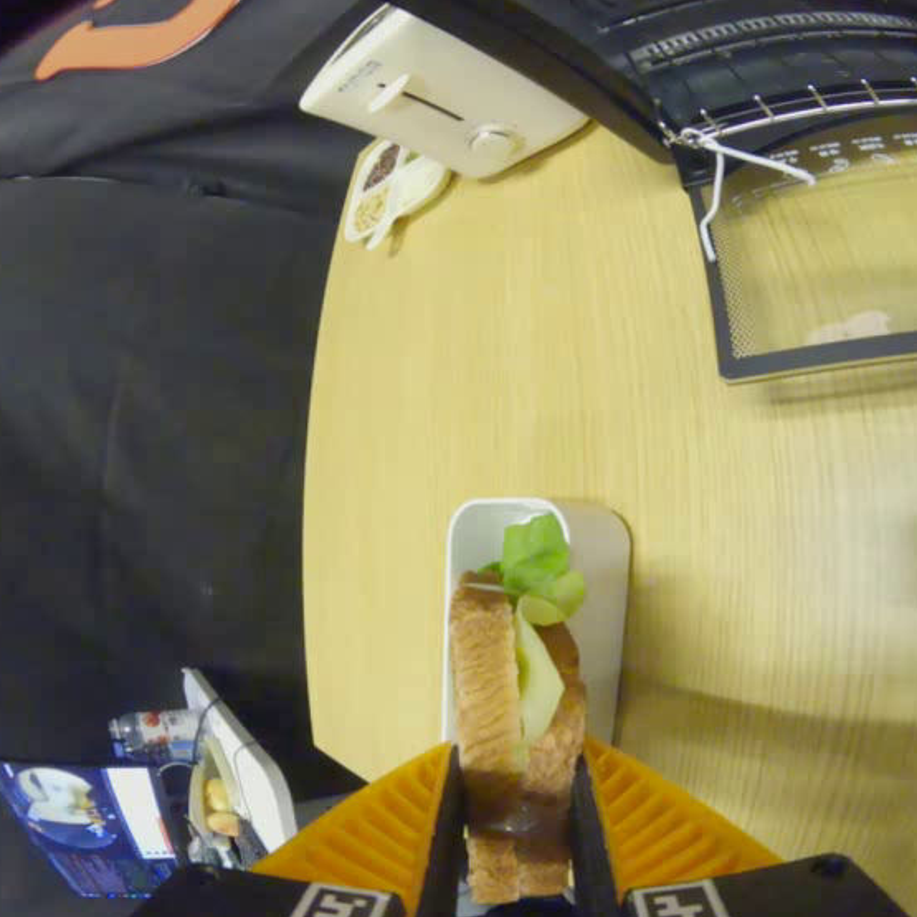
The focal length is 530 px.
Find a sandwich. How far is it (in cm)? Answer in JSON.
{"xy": [514, 762], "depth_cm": 11.5}
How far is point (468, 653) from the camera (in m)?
0.13
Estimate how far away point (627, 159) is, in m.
0.22
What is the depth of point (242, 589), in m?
0.75
